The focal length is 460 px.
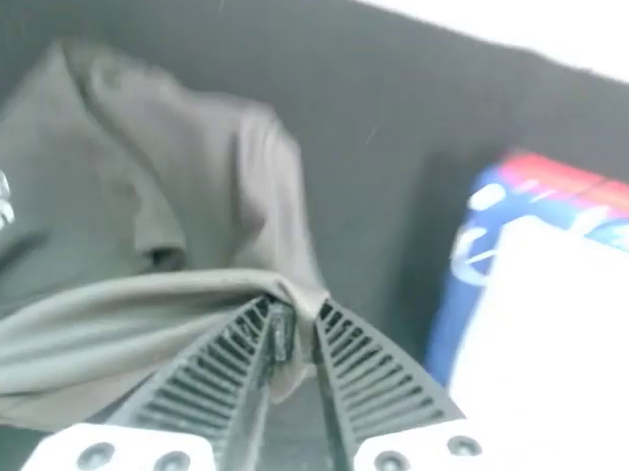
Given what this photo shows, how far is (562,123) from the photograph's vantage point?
31.5cm

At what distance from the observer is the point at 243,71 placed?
0.304 m

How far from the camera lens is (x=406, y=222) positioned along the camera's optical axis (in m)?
0.296

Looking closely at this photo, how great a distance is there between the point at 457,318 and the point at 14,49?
0.315m

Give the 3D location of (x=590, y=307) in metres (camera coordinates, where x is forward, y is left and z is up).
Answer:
(0.233, -0.137, -0.036)

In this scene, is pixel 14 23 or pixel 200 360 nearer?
pixel 200 360

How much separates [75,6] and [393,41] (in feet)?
0.691

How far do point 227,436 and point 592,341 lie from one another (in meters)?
0.226

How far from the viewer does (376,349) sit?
81mm

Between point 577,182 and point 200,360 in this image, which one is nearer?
point 200,360

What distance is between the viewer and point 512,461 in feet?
0.211

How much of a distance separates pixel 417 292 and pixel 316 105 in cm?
13.7

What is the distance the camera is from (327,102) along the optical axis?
1.000ft

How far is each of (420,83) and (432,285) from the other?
0.135 meters

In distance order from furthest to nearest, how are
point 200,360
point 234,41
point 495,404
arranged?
point 234,41 → point 495,404 → point 200,360

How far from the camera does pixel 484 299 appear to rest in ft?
0.777

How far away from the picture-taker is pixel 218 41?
0.305m

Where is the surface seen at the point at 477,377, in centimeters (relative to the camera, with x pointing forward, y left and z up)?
(22.8, -7.9, -6.9)

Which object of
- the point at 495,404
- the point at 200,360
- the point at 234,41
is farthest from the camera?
the point at 234,41

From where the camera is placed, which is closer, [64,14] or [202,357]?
[202,357]

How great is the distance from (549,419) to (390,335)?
0.093 metres

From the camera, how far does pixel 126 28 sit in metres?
0.301

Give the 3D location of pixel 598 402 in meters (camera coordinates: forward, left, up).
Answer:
(0.231, -0.139, -0.082)
